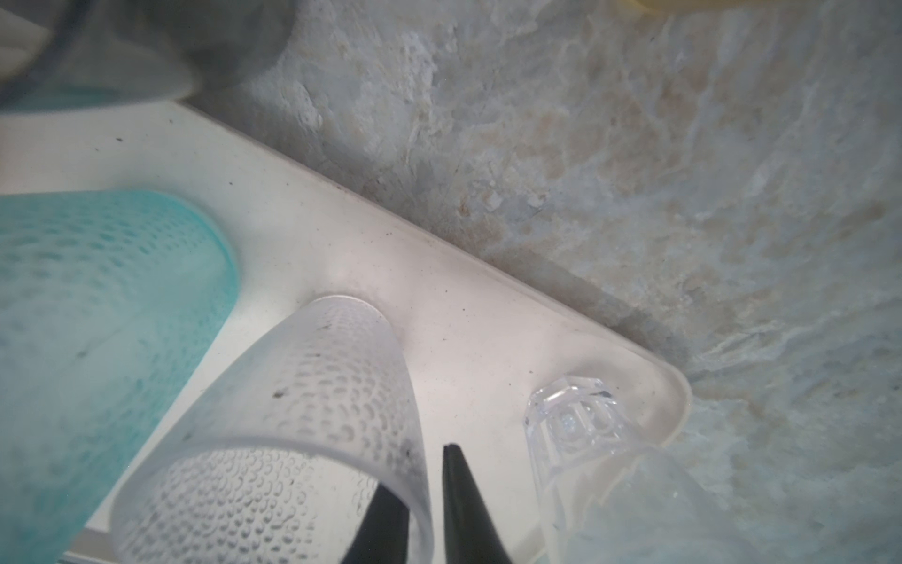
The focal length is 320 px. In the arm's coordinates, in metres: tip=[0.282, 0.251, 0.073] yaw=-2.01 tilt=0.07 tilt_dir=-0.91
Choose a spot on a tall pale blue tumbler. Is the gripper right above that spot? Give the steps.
Tall pale blue tumbler: pixel (120, 277)
Going straight down, the gripper lands at: (430, 343)
Offset right in the picture ≈ -0.079 m
Offset up in the picture ≈ 0.053 m
Picture right, in the arm's axes = (cos(yaw), sin(yaw)) = (cos(-2.01), sin(-2.01)) = (-0.425, -0.905)
Picture up, in the arm's axes = (-sin(yaw), cos(yaw)) = (0.905, -0.425)
Move = offset right × picture right + offset up × picture up = -0.079 × (-0.425, -0.905) + 0.053 × (0.905, -0.425) = (0.082, 0.049) m
Goal = tip + move = (0.282, 0.251) + (0.082, 0.049) = (0.364, 0.300) m
Distance to move = √(0.082² + 0.049²) = 0.096 m
Lined up (within 0.02 m)? 0.096 ≥ 0.02, so no
